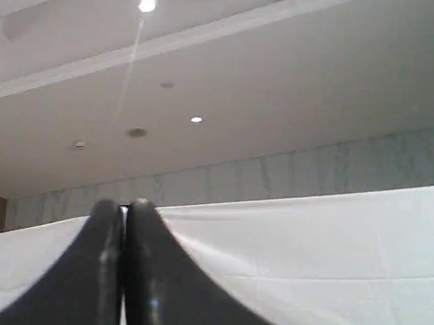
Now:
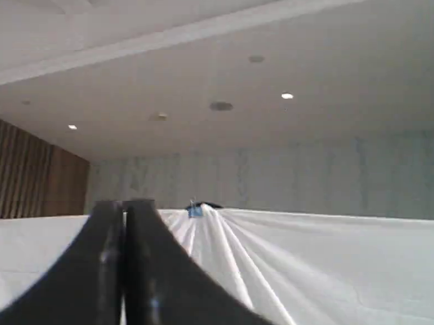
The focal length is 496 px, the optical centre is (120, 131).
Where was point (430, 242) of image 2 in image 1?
[322, 213]
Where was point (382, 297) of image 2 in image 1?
[287, 266]
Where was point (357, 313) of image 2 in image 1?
[268, 283]
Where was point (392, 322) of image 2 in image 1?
[297, 287]
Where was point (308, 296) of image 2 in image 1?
[225, 275]
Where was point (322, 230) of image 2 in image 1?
[233, 215]
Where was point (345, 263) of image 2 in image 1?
[254, 241]
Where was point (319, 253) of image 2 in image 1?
[232, 235]
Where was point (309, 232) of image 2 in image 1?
[222, 218]
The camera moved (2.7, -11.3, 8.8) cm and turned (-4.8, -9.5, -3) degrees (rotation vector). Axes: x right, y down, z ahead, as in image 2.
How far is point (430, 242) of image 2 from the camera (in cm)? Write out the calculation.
In image 1: (322, 213)
Lens distortion: small
Corrected for the turn = (322, 213) rotated by (4.8, 9.5, 3) degrees = (419, 189)
Parallax in y = 189 - 242 = -53 px
Pixels from centre = 189 - 131 = 58 px
Depth = (focal length * move down - pixels from centre * move ahead) / parallax = (496 * (-11.3) - 58 * 8.8) / (-53) = (-5604.8 - 510.4) / (-53) = -6115.2 / (-53) = 115.4 cm
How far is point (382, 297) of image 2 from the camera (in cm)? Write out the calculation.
In image 1: (287, 266)
Lens distortion: small
Corrected for the turn = (287, 266) rotated by (4.8, 9.5, 3) degrees = (373, 241)
Parallax in y = 241 - 297 = -56 px
Pixels from centre = 241 - 131 = 110 px
Depth = (focal length * move down - pixels from centre * move ahead) / parallax = (496 * (-11.3) - 110 * 8.8) / (-56) = (-5604.8 - 968) / (-56) = -6572.8 / (-56) = 117.4 cm
